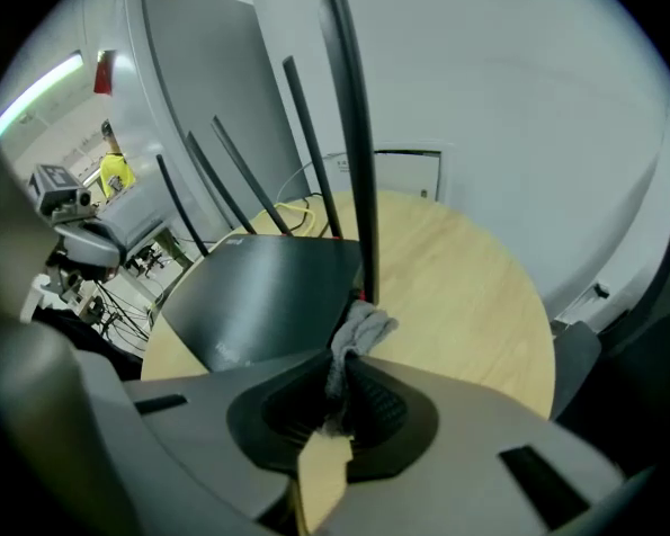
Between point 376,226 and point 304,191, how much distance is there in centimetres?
75.5

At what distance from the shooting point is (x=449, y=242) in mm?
211

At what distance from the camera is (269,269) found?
0.181 meters

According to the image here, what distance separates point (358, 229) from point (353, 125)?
0.056 metres

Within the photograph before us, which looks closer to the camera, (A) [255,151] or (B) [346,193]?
(B) [346,193]

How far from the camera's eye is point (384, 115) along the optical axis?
28.0cm

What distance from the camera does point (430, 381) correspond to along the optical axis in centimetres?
6.2

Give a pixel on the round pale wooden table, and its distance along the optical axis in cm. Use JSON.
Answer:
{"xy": [463, 278], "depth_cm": 16.8}

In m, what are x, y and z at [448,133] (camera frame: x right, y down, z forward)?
(0.223, -0.264, 0.240)

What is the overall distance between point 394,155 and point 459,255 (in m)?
0.261

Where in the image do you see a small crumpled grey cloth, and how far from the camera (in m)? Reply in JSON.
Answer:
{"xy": [359, 329], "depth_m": 0.122}

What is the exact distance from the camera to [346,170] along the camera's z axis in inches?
16.49

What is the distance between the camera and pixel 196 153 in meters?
0.181

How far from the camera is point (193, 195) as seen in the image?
331mm

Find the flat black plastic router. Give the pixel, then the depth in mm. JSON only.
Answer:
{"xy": [260, 297], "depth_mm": 156}

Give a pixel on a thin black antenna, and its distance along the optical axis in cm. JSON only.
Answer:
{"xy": [346, 123], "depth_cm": 5.9}

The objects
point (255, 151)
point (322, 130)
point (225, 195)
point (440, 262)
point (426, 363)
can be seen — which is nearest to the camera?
point (426, 363)

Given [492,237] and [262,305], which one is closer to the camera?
[262,305]

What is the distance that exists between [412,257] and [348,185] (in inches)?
12.88

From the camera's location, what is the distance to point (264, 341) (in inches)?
4.82

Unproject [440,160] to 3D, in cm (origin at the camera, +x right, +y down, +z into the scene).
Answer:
(22.0, -22.4, 28.2)
